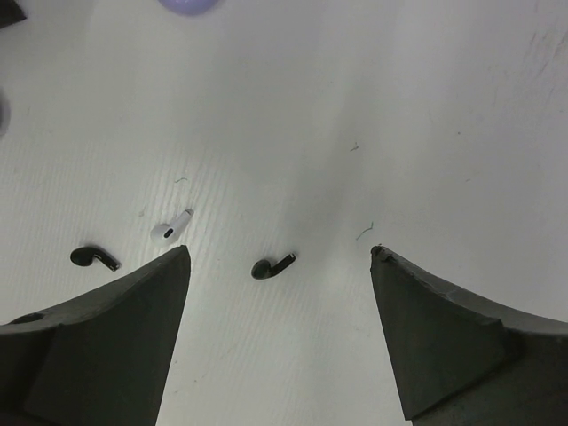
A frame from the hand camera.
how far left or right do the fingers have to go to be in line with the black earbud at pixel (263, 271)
1.3 centimeters left
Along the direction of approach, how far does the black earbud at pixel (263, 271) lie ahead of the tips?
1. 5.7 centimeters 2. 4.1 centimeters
2
